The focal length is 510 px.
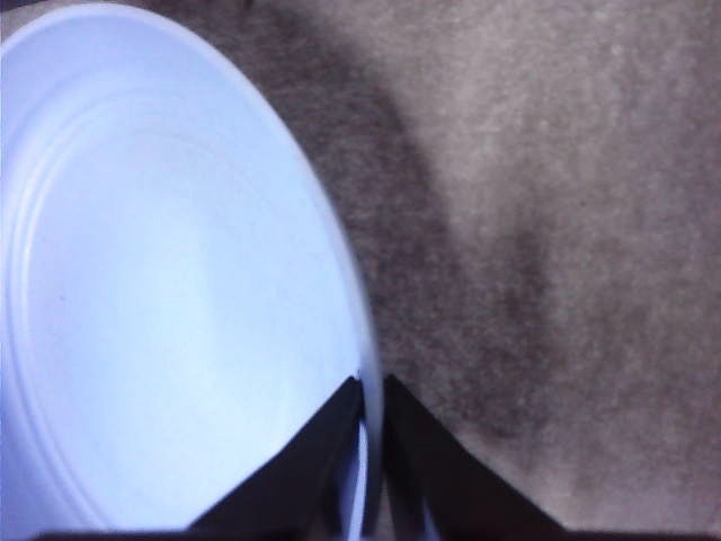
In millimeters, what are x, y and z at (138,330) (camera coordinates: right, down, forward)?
(-77, 20, 170)

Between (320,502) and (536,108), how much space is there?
0.276 feet

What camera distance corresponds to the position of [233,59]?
0.466 feet

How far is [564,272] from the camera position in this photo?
10.5 cm

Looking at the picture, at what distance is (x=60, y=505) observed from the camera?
184 millimetres

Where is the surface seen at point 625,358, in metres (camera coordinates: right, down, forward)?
(0.050, 0.018, 0.101)

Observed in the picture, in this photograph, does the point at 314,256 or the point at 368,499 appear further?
the point at 314,256

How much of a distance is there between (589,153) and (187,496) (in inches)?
5.83

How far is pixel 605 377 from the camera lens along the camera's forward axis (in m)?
0.103

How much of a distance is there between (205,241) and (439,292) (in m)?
0.074

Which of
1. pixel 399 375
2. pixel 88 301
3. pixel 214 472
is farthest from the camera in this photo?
pixel 88 301

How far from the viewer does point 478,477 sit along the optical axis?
7.8cm

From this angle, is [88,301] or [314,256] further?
[88,301]

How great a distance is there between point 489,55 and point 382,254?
0.164 feet

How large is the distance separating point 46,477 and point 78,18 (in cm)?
15.8

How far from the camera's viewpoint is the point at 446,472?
0.079 metres

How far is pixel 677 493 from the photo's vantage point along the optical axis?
0.324 ft

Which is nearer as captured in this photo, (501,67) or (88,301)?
(501,67)

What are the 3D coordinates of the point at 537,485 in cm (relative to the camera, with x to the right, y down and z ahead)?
(3.7, 4.7, 11.2)

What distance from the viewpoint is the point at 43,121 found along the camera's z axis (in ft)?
0.554

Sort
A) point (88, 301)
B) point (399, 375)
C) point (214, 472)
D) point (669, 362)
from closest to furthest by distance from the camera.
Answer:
point (669, 362) < point (399, 375) < point (214, 472) < point (88, 301)

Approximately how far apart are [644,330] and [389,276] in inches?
2.20

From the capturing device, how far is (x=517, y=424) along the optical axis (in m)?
0.113
